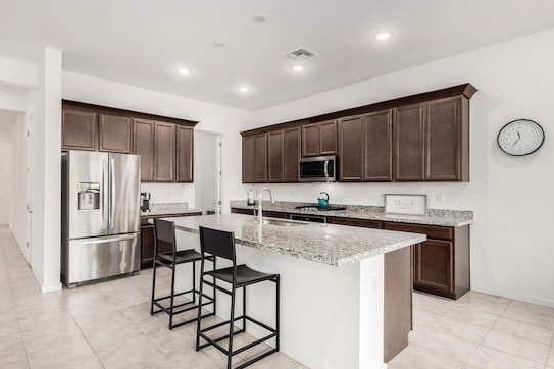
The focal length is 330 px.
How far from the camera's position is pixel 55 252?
393cm

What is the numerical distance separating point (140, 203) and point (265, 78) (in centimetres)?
264

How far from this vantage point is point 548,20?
3.25 meters

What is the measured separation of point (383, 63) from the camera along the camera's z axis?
434cm

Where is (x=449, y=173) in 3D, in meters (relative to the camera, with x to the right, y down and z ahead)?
(2.00, -0.13, 3.83)

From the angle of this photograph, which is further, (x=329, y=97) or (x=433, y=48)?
(x=329, y=97)

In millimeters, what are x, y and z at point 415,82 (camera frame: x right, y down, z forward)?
(1899, -1410, 4478)

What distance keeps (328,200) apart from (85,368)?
4.04 metres

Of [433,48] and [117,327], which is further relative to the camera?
[433,48]

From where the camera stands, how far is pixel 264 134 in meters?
6.25

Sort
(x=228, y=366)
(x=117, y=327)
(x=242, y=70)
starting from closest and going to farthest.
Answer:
1. (x=228, y=366)
2. (x=117, y=327)
3. (x=242, y=70)

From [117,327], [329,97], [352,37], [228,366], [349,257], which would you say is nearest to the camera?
[349,257]

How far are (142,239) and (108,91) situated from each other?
2352mm

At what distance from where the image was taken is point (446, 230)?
3.63m

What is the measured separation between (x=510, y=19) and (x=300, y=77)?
2.58 m

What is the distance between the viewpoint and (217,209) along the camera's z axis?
6.56m

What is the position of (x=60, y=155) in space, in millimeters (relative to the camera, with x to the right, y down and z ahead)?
(-2698, -364, 3988)

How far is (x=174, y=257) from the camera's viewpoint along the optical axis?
9.70 ft

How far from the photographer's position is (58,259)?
13.0 ft

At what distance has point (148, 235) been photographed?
4896 mm

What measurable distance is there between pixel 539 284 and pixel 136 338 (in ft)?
13.3

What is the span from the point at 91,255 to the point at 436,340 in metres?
3.98

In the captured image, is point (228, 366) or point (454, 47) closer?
point (228, 366)
